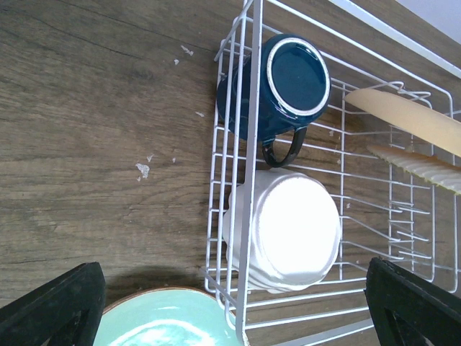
Given the pale wavy-edged plate at column 421, row 167 and the mint-green plate at column 168, row 321, the object more distant from the gripper's fingertips is the pale wavy-edged plate.
In image terms, the vertical direction the white ribbed dish at column 288, row 230 must move to reach the pale wavy-edged plate at column 421, row 167 is up.
direction to move the mint-green plate at column 168, row 321 to reach the dark blue mug at column 284, row 86, left or right: right
